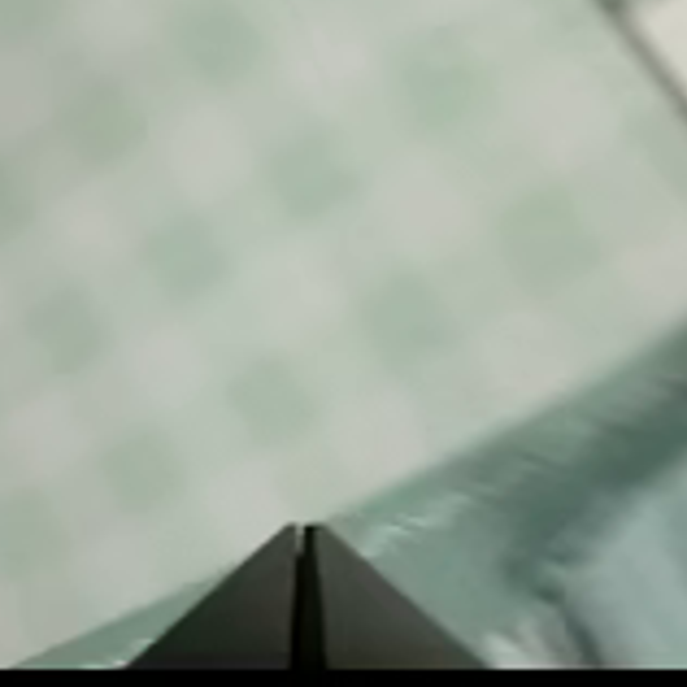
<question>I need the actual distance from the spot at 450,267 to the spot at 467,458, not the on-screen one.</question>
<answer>9.4 cm.</answer>
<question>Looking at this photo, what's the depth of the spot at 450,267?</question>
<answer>49.4 cm.</answer>
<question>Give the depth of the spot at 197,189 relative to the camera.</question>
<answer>51.9 cm.</answer>
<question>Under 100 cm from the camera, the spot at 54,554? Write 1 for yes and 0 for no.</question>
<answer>1</answer>
